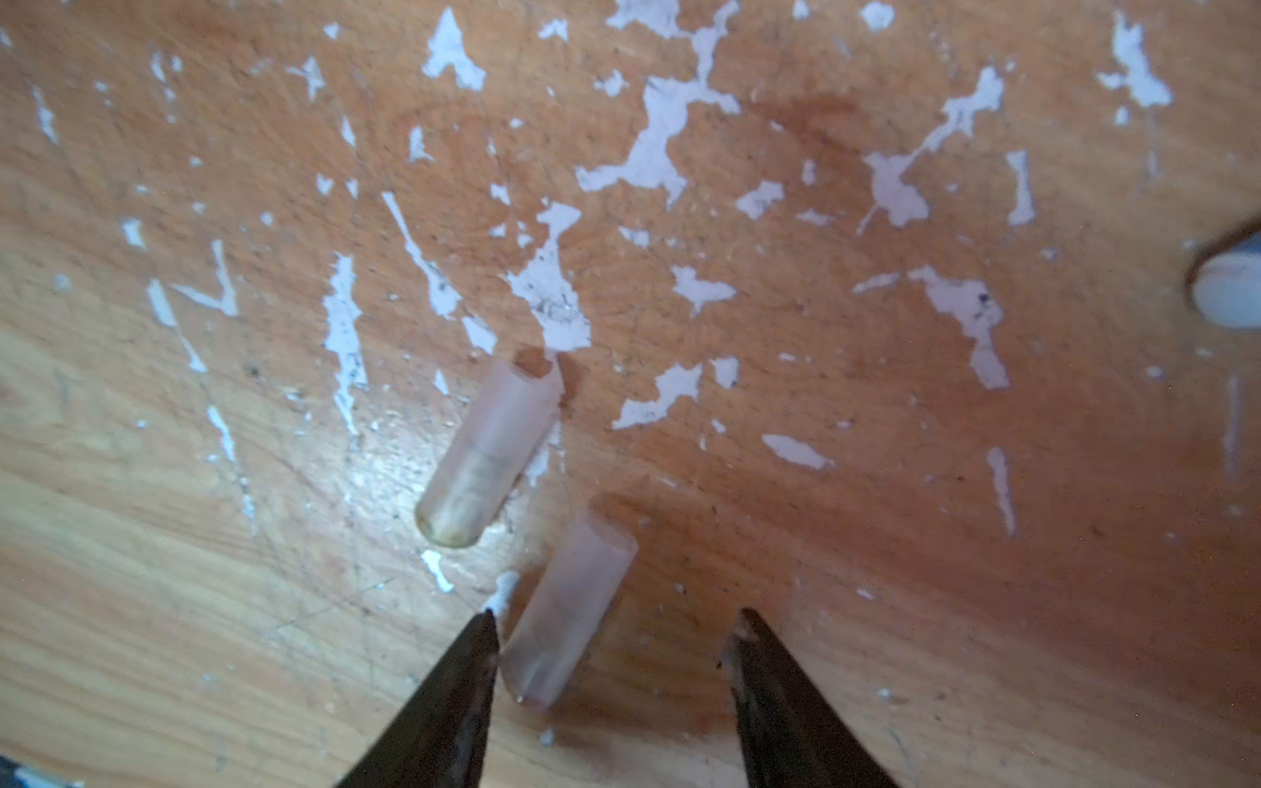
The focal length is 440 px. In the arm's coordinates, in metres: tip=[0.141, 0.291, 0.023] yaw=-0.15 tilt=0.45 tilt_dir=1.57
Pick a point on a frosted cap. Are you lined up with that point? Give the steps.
Frosted cap: pixel (575, 592)
Going straight down, the gripper lands at: (613, 611)
Offset right in the image ≈ -0.006 m
Offset up in the image ≈ 0.009 m
Image right, in the arm's axes = (cos(yaw), sin(yaw)) = (cos(-0.15), sin(-0.15)) = (0.989, -0.149)
Image up, in the arm's axes = (-sin(yaw), cos(yaw)) = (0.149, 0.989)
Move = offset right · image right + offset up · image up = -0.006 · (0.989, -0.149) + 0.009 · (0.149, 0.989) = (-0.005, 0.010) m
New position = tip + move = (0.141, 0.291) + (-0.005, 0.010) = (0.136, 0.301) m
Length of the move = √((-0.005)² + 0.010²) = 0.011 m
Lined up (within 0.02 m)? 0.011 < 0.02, so yes
